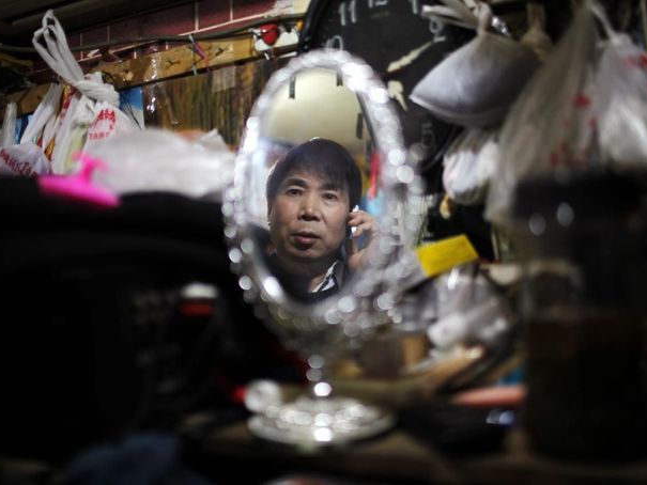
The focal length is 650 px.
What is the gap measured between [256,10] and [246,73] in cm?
17

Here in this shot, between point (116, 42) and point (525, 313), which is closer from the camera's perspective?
point (525, 313)

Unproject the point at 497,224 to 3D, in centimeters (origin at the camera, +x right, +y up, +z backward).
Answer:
(24, 2, -91)

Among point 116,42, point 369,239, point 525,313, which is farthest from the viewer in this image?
point 116,42

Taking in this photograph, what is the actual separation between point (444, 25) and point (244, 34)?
21.5 inches

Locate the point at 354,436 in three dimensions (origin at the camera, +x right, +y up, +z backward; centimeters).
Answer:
(3, -20, -69)

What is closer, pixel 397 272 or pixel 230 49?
pixel 397 272

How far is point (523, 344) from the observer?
0.66 meters

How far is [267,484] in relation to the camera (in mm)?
715

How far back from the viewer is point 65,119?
1656 mm

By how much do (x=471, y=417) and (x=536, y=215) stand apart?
230 mm

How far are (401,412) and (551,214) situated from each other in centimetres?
29

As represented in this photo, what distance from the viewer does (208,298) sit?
830 millimetres

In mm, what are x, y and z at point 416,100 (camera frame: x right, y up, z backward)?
(154, 235, -1083)

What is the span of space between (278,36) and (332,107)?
0.45 m

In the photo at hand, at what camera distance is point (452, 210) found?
1183 millimetres

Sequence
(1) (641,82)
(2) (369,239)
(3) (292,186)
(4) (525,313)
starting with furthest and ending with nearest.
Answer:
(3) (292,186) → (2) (369,239) → (1) (641,82) → (4) (525,313)

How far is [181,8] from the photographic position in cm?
169

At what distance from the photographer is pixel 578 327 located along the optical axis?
59 cm

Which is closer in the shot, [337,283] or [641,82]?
[641,82]

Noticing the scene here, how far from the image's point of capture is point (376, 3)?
1273mm

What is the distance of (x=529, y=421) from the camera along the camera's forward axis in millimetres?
616

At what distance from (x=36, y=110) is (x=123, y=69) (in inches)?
11.3
